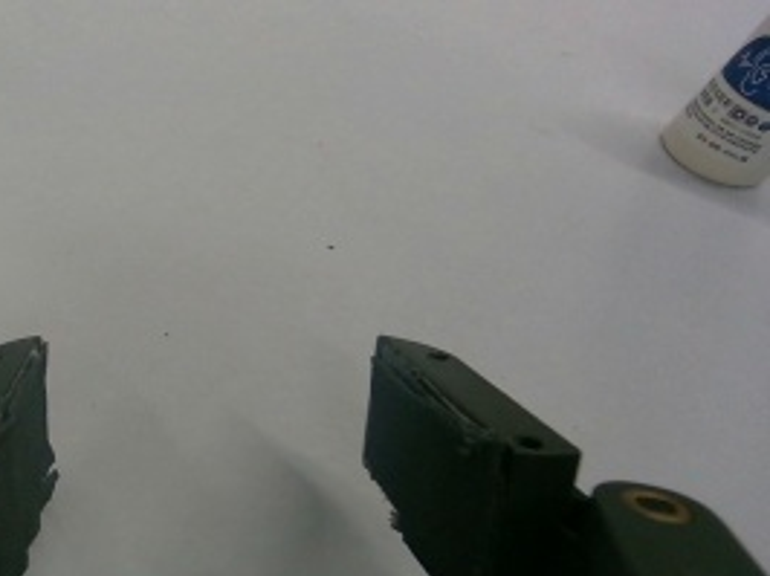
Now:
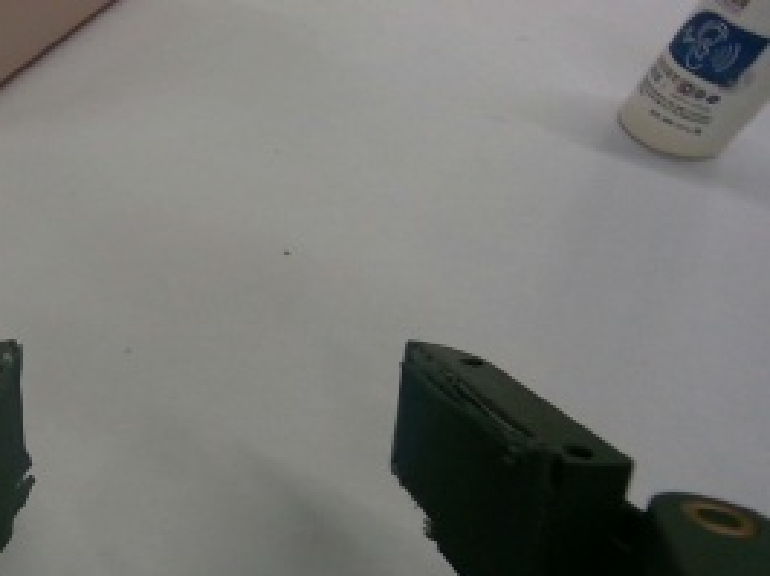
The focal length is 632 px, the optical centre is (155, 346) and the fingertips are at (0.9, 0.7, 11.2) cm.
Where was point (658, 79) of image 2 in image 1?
[708, 103]
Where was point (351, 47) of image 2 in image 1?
[390, 50]
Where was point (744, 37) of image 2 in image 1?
out of view
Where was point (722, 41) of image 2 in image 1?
out of view
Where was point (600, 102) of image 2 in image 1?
[643, 124]
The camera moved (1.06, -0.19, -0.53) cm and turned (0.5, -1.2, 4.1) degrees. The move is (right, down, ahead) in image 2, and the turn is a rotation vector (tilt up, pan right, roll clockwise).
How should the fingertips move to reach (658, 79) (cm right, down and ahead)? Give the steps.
Same point in image 1: (708, 103)
Lens distortion: small
With the camera's turn undone = (708, 103) rotated by (-0.5, 1.2, -4.1) degrees = (711, 65)
Shift in x = 711 − 658 = 53 px
Pixels from centre = 711 − 155 = 556 px
Depth = (focal length × move right − pixels from centre × move ahead) ÷ shift = (632 × 1.06 − 556 × (-0.53)) ÷ 53 = (669.92 − (-294.68)) ÷ 53 = 964.6 ÷ 53 = 18.2 cm
Right of the camera ≈ 14.7 cm
Down from the camera ≈ -7.8 cm
From the fingertips = (right, down, depth) − fingertips = (14.7, -7.8, 18.2) − (0.9, 0.7, 11.2) = (13.8, -8.5, 7.0) cm
Would closing now pinch that exact spot? no
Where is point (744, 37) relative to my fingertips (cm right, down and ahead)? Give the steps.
Same point in image 1: out of view, so can't triangulate
Depth by eye ≈ 16.2 cm
Right of the camera = (x − centre x) × depth ÷ focal length = (744 − 155) × 16.2 ÷ 632 = 15.1 cm
Down from the camera = (y − centre y) × depth ÷ focal length = (37 − 346) × 16.2 ÷ 632 = -7.9 cm
From the fingertips = (right, down, depth) − fingertips = (15.1, -7.9, 16.2) − (0.9, 0.7, 11.2) = (14.2, -8.6, 5.0) cm
Would closing now pinch that exact spot? no
